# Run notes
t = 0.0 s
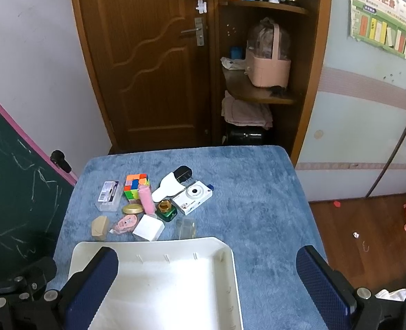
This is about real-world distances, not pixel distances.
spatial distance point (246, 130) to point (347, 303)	118.2 centimeters
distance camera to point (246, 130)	119.5 centimeters
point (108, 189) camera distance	53.1 centimeters
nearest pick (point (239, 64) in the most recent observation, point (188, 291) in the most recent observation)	Point (188, 291) in the most recent observation
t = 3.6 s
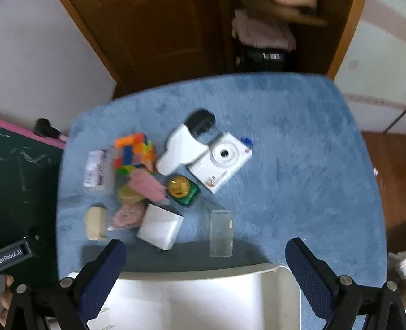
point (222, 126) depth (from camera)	33.3 centimeters
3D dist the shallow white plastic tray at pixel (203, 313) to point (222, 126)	31.1 centimeters
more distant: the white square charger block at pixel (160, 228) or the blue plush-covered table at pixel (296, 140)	The blue plush-covered table
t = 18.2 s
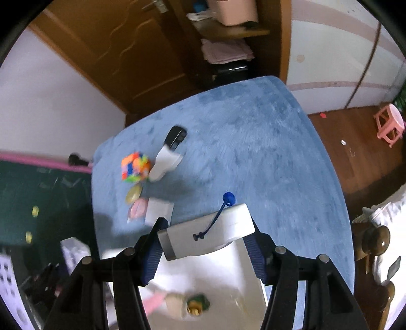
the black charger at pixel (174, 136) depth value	35.1 centimeters
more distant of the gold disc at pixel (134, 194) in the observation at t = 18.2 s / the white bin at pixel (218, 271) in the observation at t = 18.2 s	The gold disc
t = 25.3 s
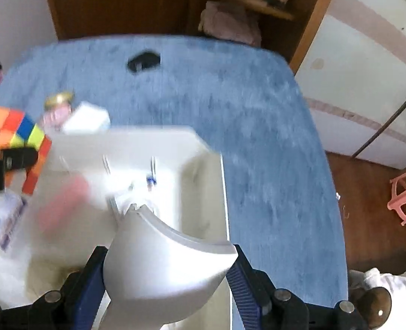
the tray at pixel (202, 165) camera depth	26.9 centimeters
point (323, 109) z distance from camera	99.7 centimeters
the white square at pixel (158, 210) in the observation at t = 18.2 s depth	31.2 centimeters
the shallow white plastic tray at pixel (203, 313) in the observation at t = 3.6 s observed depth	22.3 centimeters
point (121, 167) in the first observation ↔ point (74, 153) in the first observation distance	77.3 centimeters
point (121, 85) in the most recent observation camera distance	37.4 centimeters
